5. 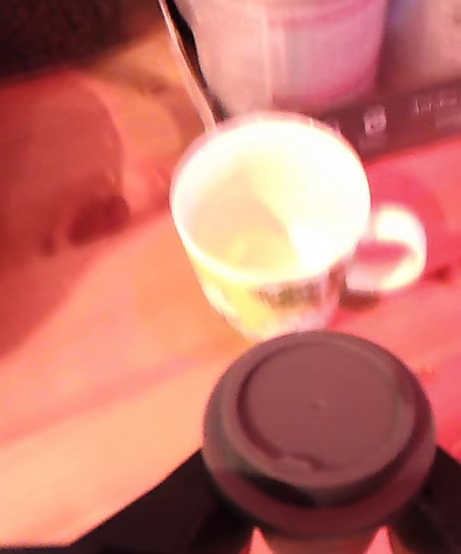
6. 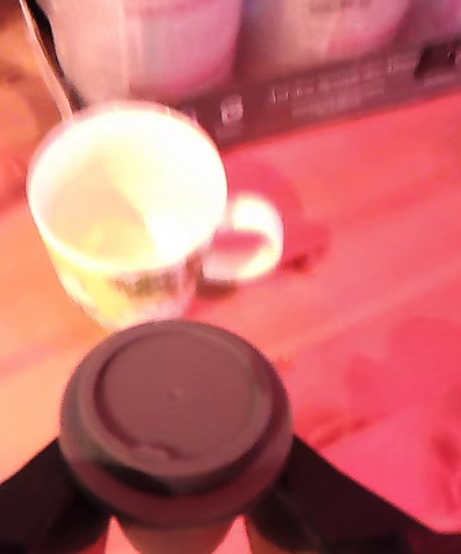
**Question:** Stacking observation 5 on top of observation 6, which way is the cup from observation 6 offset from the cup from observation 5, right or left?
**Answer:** Left.

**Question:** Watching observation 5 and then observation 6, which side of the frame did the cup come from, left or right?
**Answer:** Right.

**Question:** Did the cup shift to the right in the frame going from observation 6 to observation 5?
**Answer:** Yes.

